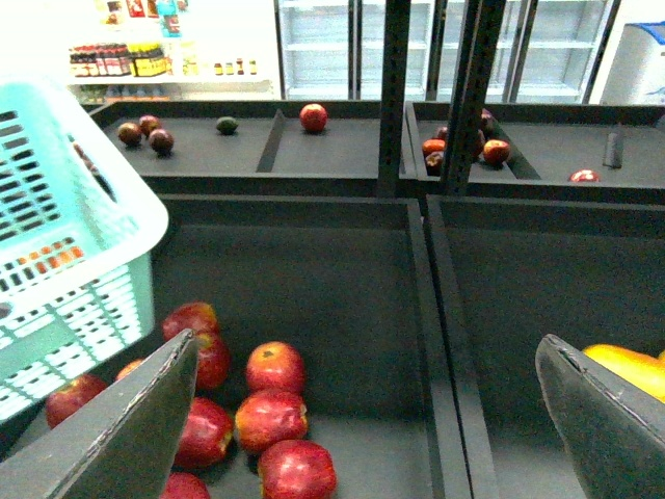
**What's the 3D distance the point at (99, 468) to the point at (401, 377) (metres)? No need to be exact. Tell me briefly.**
Close to 0.56 m.

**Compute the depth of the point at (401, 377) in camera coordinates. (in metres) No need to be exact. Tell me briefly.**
Depth: 0.59 m.

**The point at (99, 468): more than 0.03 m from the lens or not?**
Yes.

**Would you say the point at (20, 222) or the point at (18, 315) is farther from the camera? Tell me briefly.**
The point at (20, 222) sits farther back.

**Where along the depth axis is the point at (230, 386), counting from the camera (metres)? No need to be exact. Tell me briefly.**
Roughly 0.57 m.

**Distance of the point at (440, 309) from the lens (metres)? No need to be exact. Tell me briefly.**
I'd say 0.64 m.

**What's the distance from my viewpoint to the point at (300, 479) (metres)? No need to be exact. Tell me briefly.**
0.42 m from the camera.

